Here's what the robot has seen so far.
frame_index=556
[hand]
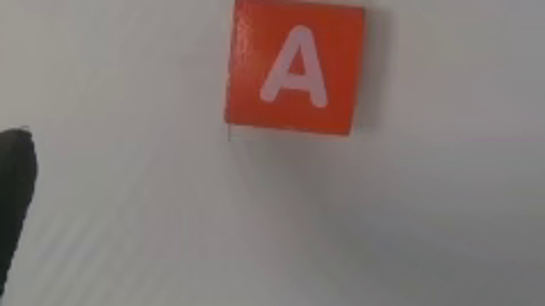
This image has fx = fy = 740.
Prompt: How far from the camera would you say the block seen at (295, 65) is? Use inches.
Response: 6.7 inches

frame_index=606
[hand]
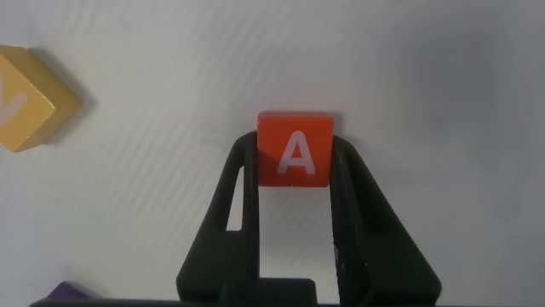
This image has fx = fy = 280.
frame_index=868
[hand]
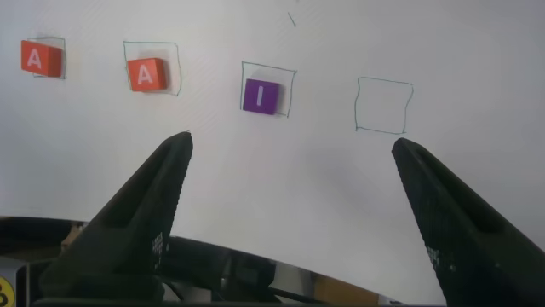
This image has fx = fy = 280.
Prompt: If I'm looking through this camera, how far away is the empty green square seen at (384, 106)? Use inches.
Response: 10.2 inches

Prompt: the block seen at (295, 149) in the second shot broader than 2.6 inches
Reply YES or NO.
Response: NO

